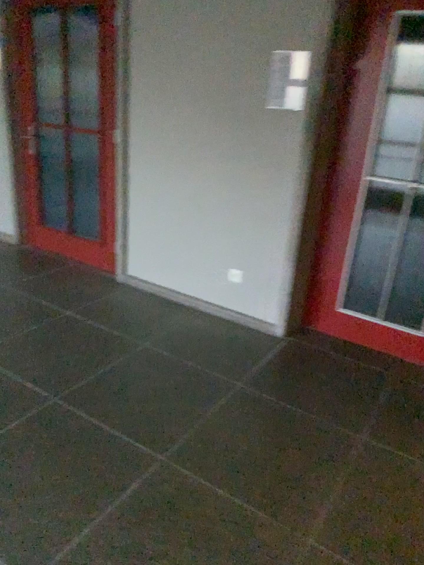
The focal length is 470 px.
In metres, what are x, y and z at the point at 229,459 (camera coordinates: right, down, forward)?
(0.08, 0.79, 2.04)

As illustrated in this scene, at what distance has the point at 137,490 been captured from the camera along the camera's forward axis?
182cm

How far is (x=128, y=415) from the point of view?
2.25m

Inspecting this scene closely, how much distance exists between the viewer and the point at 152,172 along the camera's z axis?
3371 millimetres

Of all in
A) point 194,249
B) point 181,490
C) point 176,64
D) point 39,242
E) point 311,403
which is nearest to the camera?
point 181,490

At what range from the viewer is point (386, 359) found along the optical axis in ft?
9.59

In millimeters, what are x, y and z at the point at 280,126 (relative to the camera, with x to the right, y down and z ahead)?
(412, -895, 2785)

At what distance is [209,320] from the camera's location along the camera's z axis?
128 inches

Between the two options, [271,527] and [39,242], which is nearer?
[271,527]

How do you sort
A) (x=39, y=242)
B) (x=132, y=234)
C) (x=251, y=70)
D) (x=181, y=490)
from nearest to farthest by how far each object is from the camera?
1. (x=181, y=490)
2. (x=251, y=70)
3. (x=132, y=234)
4. (x=39, y=242)

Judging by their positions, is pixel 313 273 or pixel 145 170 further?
pixel 145 170

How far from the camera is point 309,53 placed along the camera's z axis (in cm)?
260

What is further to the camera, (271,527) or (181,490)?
(181,490)

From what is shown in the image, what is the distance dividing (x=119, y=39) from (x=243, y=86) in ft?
3.26

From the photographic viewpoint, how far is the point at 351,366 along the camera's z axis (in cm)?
283

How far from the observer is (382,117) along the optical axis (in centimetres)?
268

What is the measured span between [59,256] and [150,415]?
228 centimetres

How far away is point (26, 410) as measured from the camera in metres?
2.24

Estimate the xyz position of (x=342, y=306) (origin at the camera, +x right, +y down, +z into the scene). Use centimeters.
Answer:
(87, 20, 312)

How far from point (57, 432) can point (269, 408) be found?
102 cm

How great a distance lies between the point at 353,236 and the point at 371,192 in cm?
29

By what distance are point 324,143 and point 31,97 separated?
2.54 meters

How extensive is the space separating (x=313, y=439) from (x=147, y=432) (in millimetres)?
769
